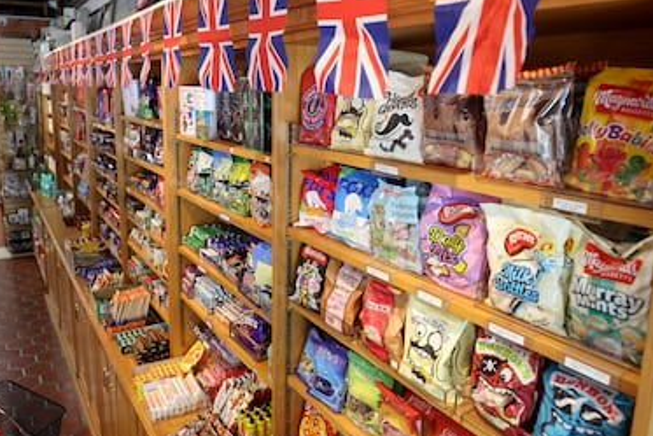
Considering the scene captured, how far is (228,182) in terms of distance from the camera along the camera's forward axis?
2202mm

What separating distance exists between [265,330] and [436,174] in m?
1.12

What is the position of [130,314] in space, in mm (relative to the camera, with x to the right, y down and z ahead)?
(-1197, 585, 3135)

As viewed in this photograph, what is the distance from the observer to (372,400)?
1528 mm

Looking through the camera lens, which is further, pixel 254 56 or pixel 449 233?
pixel 254 56

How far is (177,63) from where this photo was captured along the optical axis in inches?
88.7

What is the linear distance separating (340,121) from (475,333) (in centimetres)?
67

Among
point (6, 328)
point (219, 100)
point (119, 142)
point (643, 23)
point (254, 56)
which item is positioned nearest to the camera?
point (643, 23)

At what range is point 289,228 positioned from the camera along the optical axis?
170 centimetres

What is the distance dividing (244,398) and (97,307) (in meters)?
1.62

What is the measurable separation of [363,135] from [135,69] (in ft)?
8.16

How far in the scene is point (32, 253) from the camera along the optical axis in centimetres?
770

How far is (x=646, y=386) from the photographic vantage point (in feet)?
2.83

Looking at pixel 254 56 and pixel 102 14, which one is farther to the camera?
pixel 102 14

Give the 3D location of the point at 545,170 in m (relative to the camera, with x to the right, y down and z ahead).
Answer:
(0.39, -0.09, 1.03)

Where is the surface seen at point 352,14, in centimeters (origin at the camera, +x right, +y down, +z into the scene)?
(5, -46, 120)

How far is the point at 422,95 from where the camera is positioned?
1276 millimetres

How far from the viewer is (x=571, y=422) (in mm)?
1018

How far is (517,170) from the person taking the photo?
107 centimetres

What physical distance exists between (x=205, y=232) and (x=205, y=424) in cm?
86

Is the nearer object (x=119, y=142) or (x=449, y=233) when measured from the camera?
(x=449, y=233)

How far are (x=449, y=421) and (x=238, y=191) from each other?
1173 millimetres

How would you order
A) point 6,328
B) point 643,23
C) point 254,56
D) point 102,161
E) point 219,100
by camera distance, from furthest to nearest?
point 6,328 > point 102,161 > point 219,100 > point 254,56 > point 643,23
